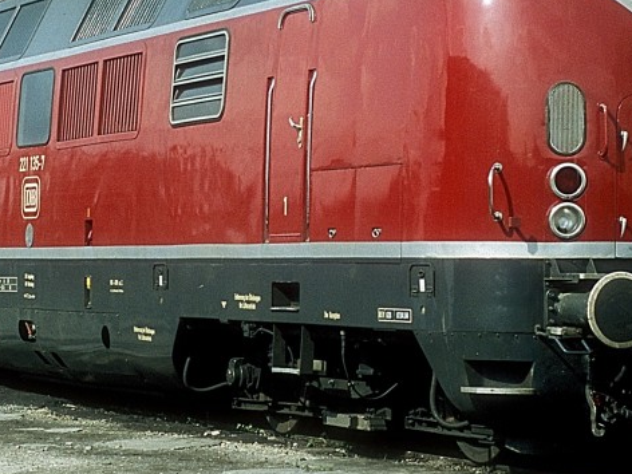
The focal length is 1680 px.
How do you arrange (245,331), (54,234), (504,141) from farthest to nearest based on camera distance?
(54,234) > (245,331) > (504,141)

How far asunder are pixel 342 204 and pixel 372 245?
17.7 inches

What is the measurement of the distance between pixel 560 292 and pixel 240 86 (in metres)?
3.27

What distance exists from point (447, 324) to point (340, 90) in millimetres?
1820

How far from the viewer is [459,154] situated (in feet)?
31.8

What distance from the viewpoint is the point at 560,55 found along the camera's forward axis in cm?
969

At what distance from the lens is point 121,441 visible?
12491 millimetres

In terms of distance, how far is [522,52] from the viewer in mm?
9659

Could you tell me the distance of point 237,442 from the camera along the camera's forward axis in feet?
40.2

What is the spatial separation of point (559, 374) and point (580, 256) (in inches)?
26.9

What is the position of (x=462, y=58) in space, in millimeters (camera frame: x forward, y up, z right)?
(9737, 1035, 848)

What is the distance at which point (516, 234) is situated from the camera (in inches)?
379

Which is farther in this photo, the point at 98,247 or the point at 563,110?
the point at 98,247

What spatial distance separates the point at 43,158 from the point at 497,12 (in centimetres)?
602

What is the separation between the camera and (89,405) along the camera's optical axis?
15548mm

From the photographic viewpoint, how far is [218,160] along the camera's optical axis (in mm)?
12032

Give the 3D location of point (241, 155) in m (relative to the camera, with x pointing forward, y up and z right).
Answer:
(11.76, 0.57, -0.52)

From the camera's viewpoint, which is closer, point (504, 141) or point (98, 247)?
point (504, 141)

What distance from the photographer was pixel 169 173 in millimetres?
12695

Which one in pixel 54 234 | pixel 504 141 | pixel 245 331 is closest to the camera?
pixel 504 141

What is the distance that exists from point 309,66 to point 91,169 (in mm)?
3341

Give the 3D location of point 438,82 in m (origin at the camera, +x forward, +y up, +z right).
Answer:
(9.82, 0.90, 0.72)
